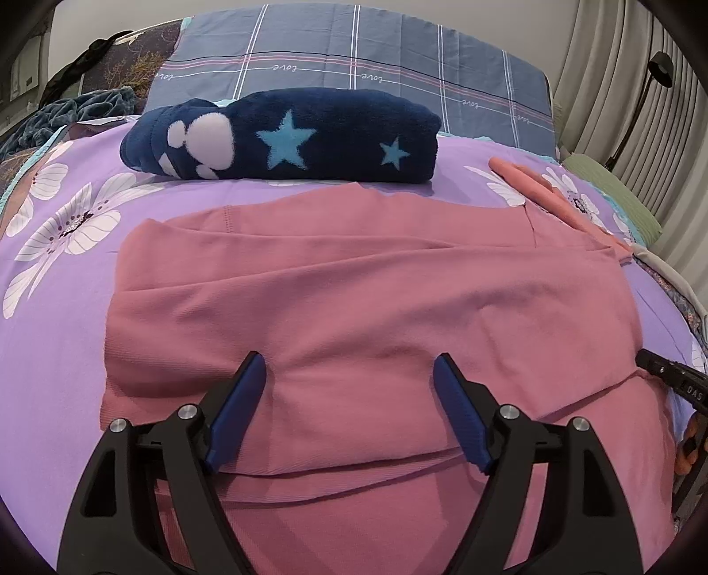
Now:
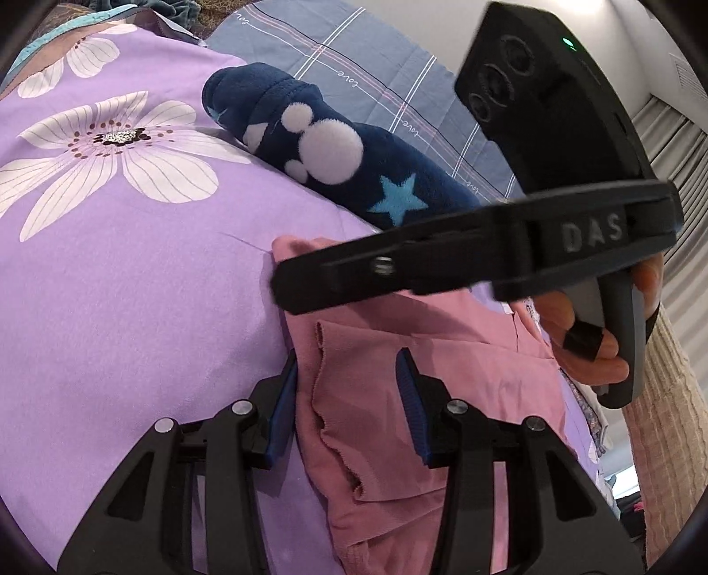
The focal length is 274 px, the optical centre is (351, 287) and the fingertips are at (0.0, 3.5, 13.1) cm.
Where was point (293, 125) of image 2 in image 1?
[176, 141]
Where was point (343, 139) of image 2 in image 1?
[211, 125]
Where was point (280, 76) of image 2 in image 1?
[159, 113]
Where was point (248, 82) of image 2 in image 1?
[140, 133]
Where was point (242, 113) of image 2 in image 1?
[149, 157]
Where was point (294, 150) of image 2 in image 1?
[191, 158]
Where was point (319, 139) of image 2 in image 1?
[197, 138]
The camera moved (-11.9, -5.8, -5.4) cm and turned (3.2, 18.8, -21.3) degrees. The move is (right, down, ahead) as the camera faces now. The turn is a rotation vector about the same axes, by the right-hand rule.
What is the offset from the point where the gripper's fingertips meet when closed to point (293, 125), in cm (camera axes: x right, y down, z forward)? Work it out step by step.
In image 1: (176, 141)
Lens distortion: too large to triangulate
Depth ≈ 21.3 cm
Right of the camera ≈ -5.3 cm
Down from the camera ≈ -14.7 cm
From the fingertips = (right, down, depth) − fingertips = (-5.3, -14.7, 21.3) − (0.0, 3.5, 13.1) = (-5.3, -18.2, 8.2) cm
If I closed now, would that point be between the fingertips? no
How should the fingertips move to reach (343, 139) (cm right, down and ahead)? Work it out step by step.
In image 1: (211, 125)
Lens distortion: too large to triangulate
Depth ≈ 21.9 cm
Right of the camera ≈ -0.7 cm
Down from the camera ≈ -13.3 cm
From the fingertips = (right, down, depth) − fingertips = (-0.7, -13.3, 21.9) − (0.0, 3.5, 13.1) = (-0.7, -16.8, 8.8) cm
If I closed now, would that point be between the fingertips? no
